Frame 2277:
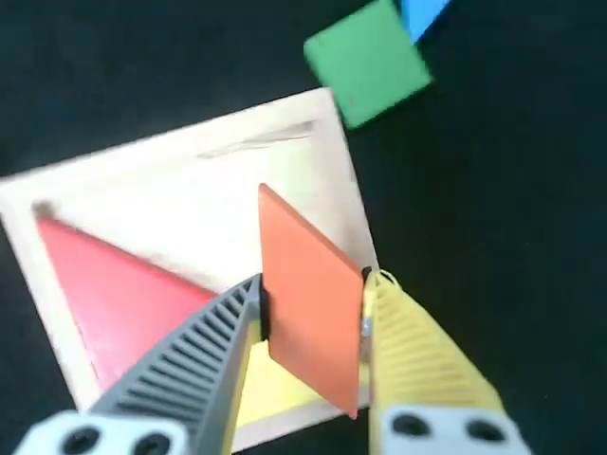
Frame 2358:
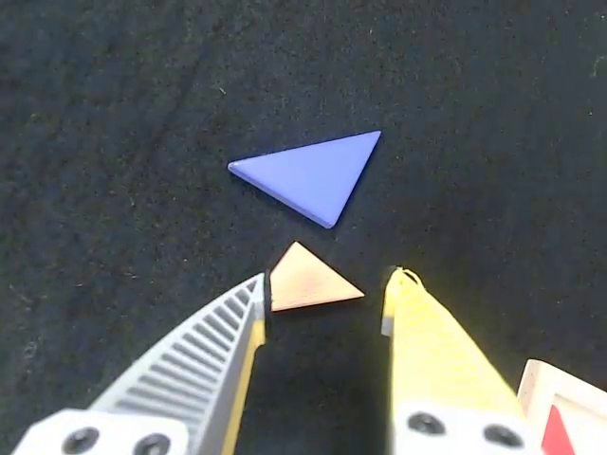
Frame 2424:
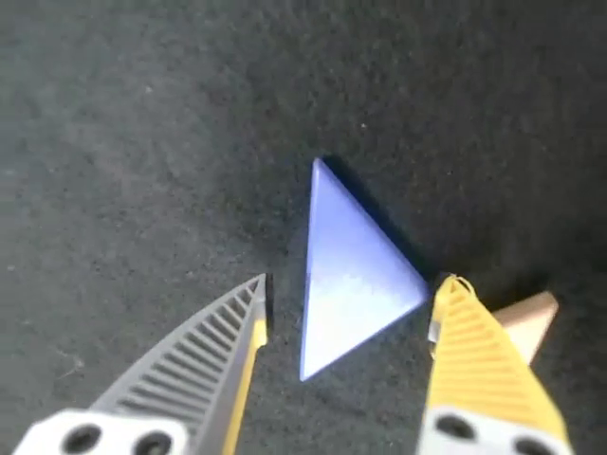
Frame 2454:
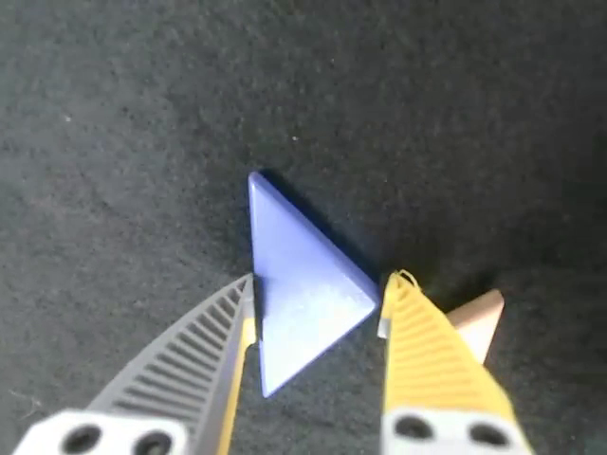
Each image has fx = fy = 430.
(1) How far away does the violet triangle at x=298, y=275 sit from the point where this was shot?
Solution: Close to 11.0 cm.
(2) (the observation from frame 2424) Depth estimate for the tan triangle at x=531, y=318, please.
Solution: Estimated at 11.2 cm.
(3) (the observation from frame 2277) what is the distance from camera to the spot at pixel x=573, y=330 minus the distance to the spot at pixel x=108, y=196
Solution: The spot at pixel x=573, y=330 is 3.2 cm farther back.
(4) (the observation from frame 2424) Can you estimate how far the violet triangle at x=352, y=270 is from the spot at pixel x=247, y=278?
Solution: About 3.1 cm, straight-line.
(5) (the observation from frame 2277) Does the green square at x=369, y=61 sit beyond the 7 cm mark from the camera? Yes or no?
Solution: Yes.
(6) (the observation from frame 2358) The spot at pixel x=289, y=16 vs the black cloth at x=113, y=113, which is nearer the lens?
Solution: The black cloth at x=113, y=113 is closer.
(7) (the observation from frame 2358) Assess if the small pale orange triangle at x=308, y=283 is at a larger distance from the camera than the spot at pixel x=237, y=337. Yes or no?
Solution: Yes.
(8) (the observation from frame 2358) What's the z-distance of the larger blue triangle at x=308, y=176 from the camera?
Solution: The depth is 17.8 cm.
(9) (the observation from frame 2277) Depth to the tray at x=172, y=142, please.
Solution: 15.2 cm or so.
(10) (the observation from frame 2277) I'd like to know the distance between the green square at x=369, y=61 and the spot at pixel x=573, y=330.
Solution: roughly 14.5 cm
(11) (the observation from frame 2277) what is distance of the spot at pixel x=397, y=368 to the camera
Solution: It's roughly 9.2 cm from the lens.
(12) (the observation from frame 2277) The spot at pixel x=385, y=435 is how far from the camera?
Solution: Estimated at 7.1 cm.
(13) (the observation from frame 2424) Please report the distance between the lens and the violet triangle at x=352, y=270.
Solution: Estimated at 11.4 cm.
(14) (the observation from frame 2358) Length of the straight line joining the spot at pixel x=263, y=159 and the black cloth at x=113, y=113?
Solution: 6.1 cm or so.
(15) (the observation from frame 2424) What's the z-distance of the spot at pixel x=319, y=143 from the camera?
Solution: Somewhere near 11.0 cm.
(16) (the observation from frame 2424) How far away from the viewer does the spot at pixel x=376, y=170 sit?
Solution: Its depth is about 10.9 cm.
